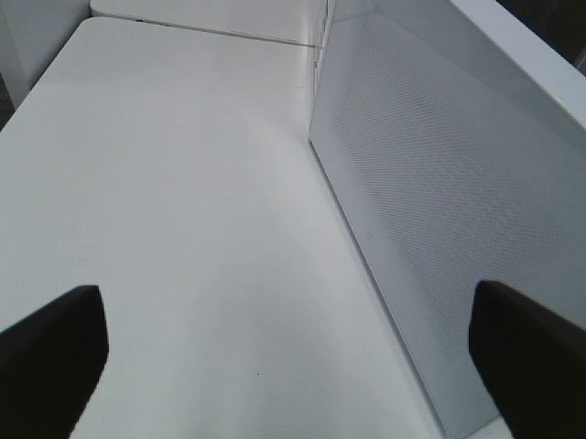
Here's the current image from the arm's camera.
Query: What is the depth value of the surface at (391,212)?
Result: 14.3 in
Query: What is the depth value of the surface at (334,17)?
Result: 16.3 in
Query: What is the depth value of the surface at (114,401)?
Result: 12.5 in
Query: What is the depth value of the surface at (548,287)?
Result: 8.7 in
Query: What is the depth value of the surface at (245,244)?
Result: 16.5 in
Query: What is the depth value of the surface at (141,276)?
Result: 15.2 in
Query: How distant is the surface at (548,287) from the surface at (114,401)?
Result: 11.1 in
